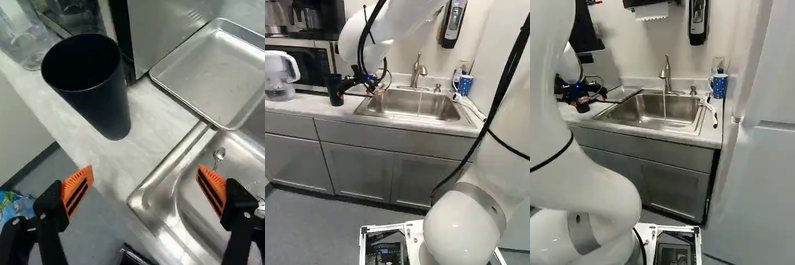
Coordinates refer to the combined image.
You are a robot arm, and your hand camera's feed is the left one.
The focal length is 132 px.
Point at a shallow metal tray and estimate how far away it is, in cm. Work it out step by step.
Pixel: (218, 69)
Endpoints: (186, 40), (264, 96)
Size in the image = sqrt((264 - 186)^2 + (96 - 40)^2) = 96 px
True size ≈ 24.1 cm
Depth = focal length * true size / size in the image = 132 * 24.1 / 96 = 33.1 cm
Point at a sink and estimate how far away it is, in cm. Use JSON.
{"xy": [167, 162], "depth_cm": 26.7}
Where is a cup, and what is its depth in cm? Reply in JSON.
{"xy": [106, 108], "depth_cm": 16.8}
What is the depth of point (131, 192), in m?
0.250
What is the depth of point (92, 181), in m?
0.186
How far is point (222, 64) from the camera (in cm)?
35.3
